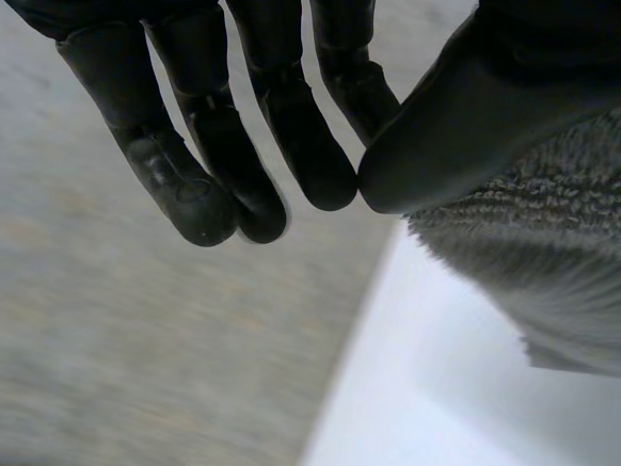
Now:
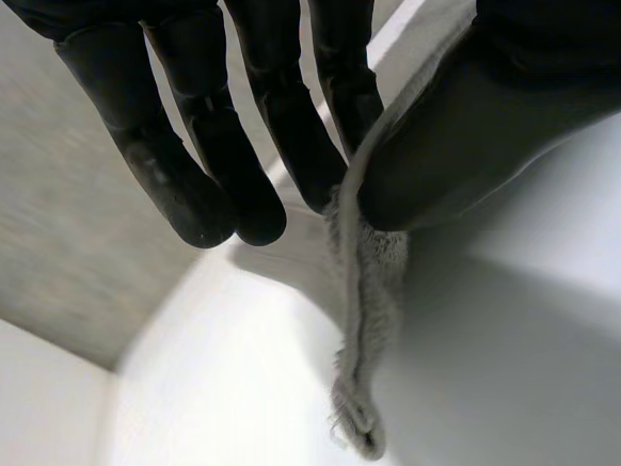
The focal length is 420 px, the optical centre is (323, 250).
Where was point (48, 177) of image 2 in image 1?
[180, 354]
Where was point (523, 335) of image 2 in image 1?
out of view
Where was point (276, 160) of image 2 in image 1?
[382, 267]
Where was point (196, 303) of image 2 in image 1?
[364, 454]
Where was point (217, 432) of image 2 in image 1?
out of view
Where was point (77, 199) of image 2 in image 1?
[210, 366]
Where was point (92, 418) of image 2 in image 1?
out of view
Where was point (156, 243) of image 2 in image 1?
[290, 385]
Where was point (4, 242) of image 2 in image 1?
[156, 427]
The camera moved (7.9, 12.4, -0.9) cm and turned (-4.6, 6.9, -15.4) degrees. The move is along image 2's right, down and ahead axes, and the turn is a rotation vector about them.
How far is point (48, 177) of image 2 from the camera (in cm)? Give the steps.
In image 1: (180, 354)
Lens distortion: small
Corrected for the turn = (180, 354) rotated by (4.6, -6.9, 15.4) degrees = (104, 274)
Parallax in y = 274 - 177 = 97 px
Pixels from centre = 274 - 250 = 24 px
Depth = (focal length × move down - pixels from centre × move ahead) / parallax = (420 × 12.4 - 24 × (-0.9)) / 97 = (5208 - (-21.6)) / 97 = 5229.6 / 97 = 53.9 cm
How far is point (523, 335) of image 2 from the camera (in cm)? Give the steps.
In image 1: out of view, so can't triangulate
Estimated depth ≈ 14.9 cm
